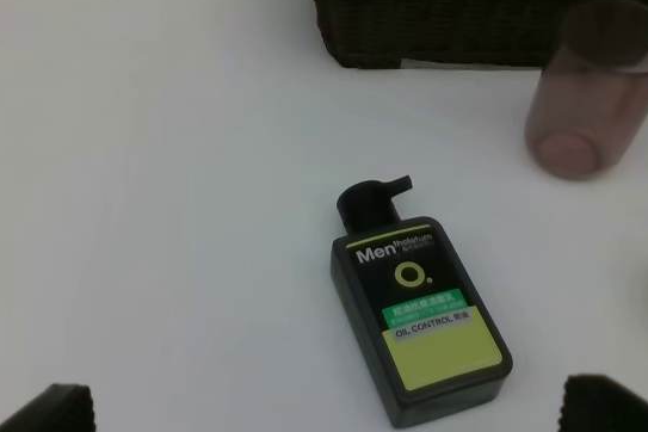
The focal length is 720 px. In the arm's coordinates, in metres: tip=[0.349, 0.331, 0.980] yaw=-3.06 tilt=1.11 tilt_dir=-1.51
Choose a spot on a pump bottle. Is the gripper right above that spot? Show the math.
Pump bottle: at (419, 324)
Going straight down, the gripper lands: below the picture
Gap right in the picture ≈ 0.066 m
Gap up in the picture ≈ 0.146 m
Picture right, in the arm's axes = (cos(yaw), sin(yaw)) = (cos(-3.06), sin(-3.06)) = (-0.997, -0.082)
Picture up, in the arm's axes = (-sin(yaw), cos(yaw)) = (0.082, -0.997)
Move = gap right × picture right + gap up × picture up = 0.066 × (-0.997, -0.082) + 0.146 × (0.082, -0.997) = (-0.054, -0.151) m
Goal = tip + move = (0.349, 0.331) + (-0.054, -0.151) = (0.295, 0.180) m
Distance to move = √((-0.054)² + (-0.151)²) = 0.160 m
Lined up (within 0.02 m)? 0.160 ≥ 0.02, so no
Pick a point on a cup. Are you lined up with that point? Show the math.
Cup: at (598, 88)
Going straight down, the gripper lands: below the picture
Gap right in the picture ≈ 0.168 m
Gap up in the picture ≈ 0.263 m
Picture right, in the arm's axes = (cos(yaw), sin(yaw)) = (cos(-3.06), sin(-3.06)) = (-0.997, -0.082)
Picture up, in the arm's axes = (-sin(yaw), cos(yaw)) = (0.082, -0.997)
Move = gap right × picture right + gap up × picture up = 0.168 × (-0.997, -0.082) + 0.263 × (0.082, -0.997) = (-0.146, -0.276) m
Goal = tip + move = (0.349, 0.331) + (-0.146, -0.276) = (0.203, 0.055) m
Distance to move = √((-0.146)² + (-0.276)²) = 0.312 m
Lined up (within 0.02 m)? 0.312 ≥ 0.02, so no
